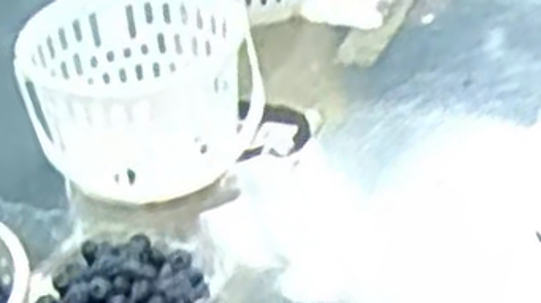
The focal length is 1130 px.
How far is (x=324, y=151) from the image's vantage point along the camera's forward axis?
39.88 inches

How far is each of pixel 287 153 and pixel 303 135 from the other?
22 millimetres

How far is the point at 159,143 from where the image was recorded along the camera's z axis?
90.3 centimetres

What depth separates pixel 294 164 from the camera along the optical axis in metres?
0.993

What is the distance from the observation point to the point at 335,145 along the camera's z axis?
1.026 m

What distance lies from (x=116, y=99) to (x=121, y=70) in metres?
0.177

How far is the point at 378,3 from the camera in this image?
3.927ft

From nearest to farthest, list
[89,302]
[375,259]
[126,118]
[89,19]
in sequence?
1. [89,302]
2. [126,118]
3. [89,19]
4. [375,259]

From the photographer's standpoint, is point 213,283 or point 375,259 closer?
point 213,283

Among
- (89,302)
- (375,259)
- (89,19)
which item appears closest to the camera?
(89,302)

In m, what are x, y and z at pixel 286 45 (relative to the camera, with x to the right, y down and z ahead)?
(0.016, -0.110, 1.184)

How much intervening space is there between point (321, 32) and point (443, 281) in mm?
312

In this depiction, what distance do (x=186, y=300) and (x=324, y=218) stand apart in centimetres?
28.8

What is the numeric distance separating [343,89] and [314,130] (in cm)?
8.3

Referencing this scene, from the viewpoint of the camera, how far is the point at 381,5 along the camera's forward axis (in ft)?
3.931

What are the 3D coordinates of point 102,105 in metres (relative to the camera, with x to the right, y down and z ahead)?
(-0.129, -0.035, 0.863)

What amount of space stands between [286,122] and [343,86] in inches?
4.05

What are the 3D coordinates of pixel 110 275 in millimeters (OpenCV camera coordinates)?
(-113, 87, 791)

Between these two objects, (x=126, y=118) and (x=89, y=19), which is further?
(x=89, y=19)

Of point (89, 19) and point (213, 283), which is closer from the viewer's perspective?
point (213, 283)

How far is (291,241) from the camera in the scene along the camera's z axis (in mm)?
1020

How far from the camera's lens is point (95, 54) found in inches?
39.32

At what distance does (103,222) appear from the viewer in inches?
34.99
